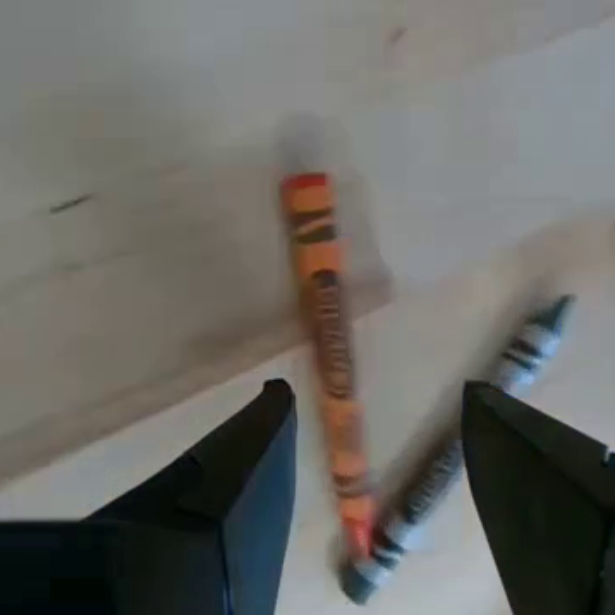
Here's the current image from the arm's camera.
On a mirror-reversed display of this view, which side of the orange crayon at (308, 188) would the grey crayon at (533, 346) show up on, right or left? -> left
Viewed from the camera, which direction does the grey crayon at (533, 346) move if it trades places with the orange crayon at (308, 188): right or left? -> left
